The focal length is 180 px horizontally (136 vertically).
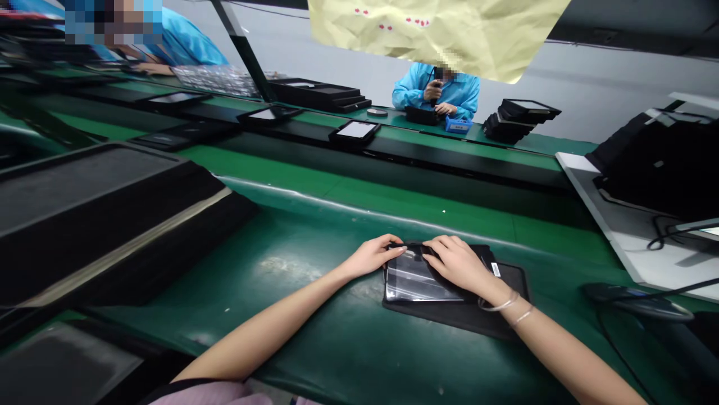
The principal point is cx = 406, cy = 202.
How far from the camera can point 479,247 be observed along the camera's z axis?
1.193 feet

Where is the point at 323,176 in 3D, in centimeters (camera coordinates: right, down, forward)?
(-24.6, -10.1, 53.2)

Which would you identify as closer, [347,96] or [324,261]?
[324,261]

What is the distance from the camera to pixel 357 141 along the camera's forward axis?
704 mm

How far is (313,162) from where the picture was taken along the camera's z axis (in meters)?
0.58

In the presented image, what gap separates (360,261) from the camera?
0.955 ft

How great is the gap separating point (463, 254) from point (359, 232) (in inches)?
8.86

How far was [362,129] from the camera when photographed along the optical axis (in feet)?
2.51

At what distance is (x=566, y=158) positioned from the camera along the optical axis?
76.8cm

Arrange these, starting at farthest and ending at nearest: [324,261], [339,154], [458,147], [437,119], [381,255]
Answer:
[437,119]
[458,147]
[339,154]
[324,261]
[381,255]

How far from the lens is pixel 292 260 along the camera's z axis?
0.34 m

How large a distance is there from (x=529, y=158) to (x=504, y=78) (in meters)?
0.78

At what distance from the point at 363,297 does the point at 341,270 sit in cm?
8.0

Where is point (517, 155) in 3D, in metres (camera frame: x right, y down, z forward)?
(0.493, -0.277, 0.791)

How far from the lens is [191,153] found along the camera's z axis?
21.32 inches

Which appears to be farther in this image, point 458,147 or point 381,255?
point 458,147

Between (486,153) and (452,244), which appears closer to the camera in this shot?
(452,244)

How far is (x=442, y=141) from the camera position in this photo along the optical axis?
80.9 centimetres

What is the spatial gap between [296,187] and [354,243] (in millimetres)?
285

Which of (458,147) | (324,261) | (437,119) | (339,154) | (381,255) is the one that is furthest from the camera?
(437,119)

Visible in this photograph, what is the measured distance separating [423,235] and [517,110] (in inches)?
32.10

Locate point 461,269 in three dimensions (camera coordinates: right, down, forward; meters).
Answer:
(0.084, 0.133, 0.270)

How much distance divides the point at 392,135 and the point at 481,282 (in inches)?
31.17
